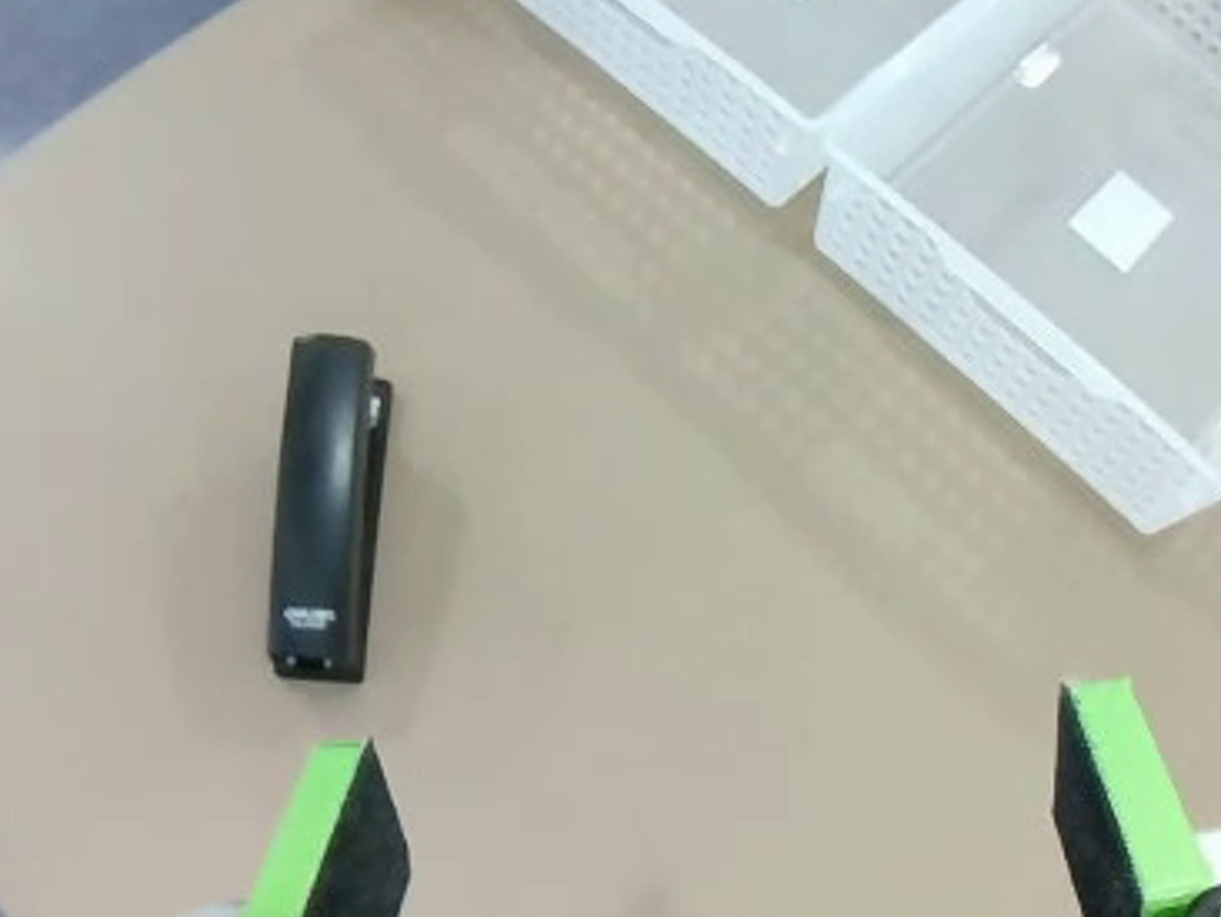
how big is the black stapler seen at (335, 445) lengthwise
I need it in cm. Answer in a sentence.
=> The longest measurement of the black stapler seen at (335, 445) is around 11.9 centimetres.
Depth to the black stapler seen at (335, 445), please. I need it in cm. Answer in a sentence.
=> In camera coordinates, the black stapler seen at (335, 445) has a depth of 40.2 centimetres.
